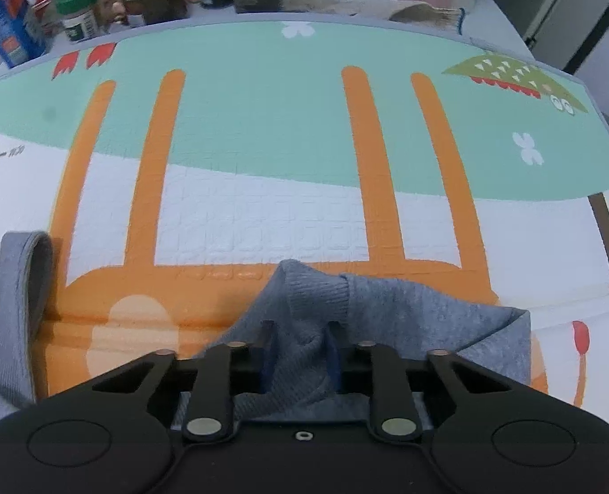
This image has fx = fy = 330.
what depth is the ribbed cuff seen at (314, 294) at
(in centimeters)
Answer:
about 15 centimeters
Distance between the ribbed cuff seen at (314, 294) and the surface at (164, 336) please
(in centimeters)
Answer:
about 9 centimeters
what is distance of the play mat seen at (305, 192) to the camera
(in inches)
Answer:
about 8 inches
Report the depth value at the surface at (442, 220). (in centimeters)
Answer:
about 21 centimeters
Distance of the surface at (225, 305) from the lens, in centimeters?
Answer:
about 18 centimeters
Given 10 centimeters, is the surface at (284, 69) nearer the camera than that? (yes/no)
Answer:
no
